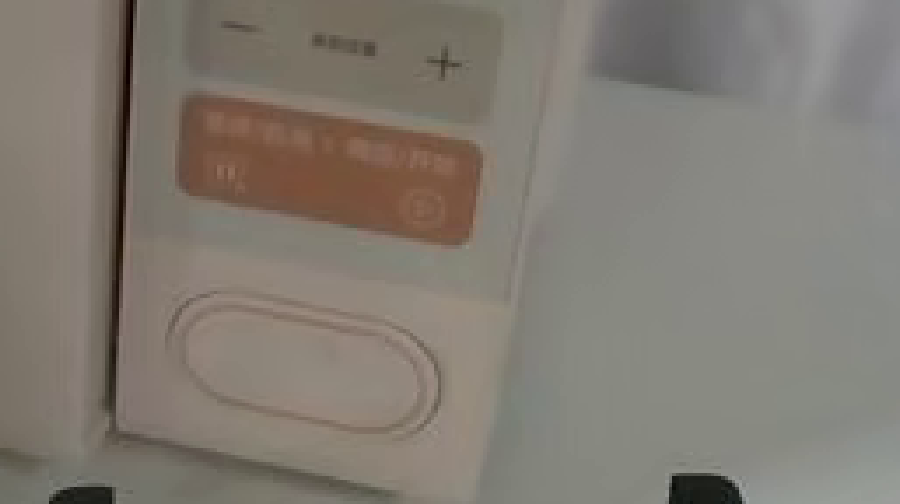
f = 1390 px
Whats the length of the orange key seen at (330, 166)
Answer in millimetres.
59mm
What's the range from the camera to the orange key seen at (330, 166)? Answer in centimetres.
26.6cm
